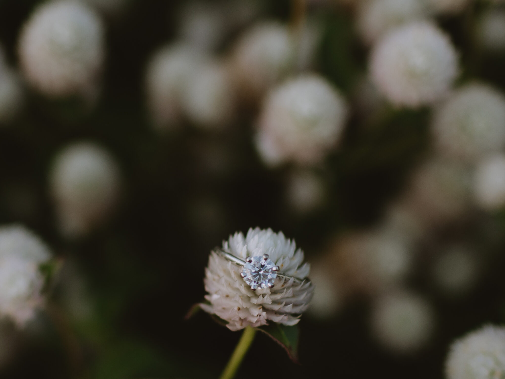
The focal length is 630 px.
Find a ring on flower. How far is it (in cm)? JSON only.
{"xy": [258, 270], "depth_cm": 12.8}
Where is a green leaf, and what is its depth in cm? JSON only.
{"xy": [284, 337], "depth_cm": 13.0}
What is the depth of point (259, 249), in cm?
13.0
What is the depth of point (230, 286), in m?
0.132
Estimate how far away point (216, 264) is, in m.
0.134
